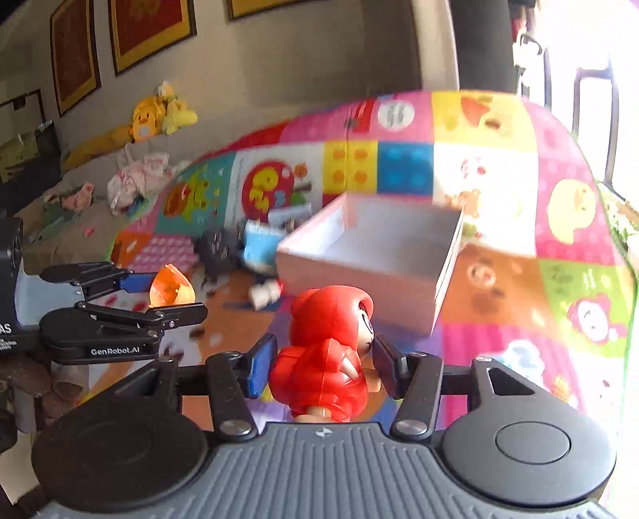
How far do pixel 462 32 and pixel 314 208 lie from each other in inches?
32.82

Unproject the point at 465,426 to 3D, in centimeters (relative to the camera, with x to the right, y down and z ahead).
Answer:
(3.1, 3.5, 5.3)

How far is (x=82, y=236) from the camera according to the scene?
1010mm

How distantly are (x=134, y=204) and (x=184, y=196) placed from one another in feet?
2.430

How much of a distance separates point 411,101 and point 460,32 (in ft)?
1.821

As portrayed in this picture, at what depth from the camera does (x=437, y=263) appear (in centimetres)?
40.6

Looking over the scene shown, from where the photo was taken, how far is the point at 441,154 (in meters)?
0.470

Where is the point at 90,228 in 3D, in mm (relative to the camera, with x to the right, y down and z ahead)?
(-1073, -185, 1054)

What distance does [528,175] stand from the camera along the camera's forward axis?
0.427 meters

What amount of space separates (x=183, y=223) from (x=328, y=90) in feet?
3.198

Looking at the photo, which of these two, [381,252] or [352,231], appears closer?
[381,252]

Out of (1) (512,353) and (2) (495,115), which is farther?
(2) (495,115)

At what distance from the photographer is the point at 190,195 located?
0.610m

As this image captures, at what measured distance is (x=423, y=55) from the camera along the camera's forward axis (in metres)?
0.569

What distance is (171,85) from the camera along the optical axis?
1282 millimetres

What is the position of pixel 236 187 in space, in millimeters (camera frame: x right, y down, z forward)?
(-179, -168, 583)

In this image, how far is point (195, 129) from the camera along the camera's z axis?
1201 mm

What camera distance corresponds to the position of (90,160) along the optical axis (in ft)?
4.724

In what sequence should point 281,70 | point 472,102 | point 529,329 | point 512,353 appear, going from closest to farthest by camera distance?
point 512,353, point 529,329, point 472,102, point 281,70

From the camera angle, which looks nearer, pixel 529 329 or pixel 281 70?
pixel 529 329

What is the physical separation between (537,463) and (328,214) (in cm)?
44.3

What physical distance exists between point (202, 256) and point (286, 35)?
1.256m

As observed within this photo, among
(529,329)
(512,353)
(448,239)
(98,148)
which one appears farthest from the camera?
(98,148)
